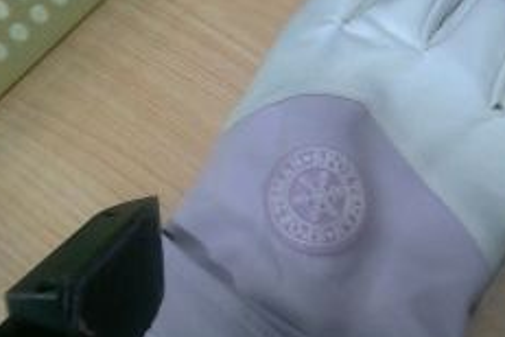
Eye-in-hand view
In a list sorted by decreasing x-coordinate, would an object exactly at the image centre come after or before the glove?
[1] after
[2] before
1
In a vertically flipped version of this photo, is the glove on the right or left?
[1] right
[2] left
1
